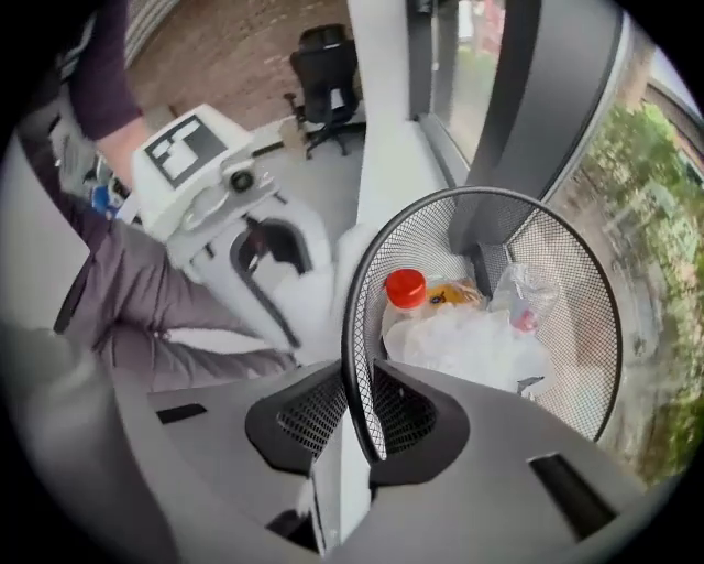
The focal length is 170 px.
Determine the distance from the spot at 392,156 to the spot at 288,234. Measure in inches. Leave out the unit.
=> 26.2
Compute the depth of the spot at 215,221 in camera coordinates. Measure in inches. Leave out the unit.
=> 3.7
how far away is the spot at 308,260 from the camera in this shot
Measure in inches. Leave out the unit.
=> 4.9
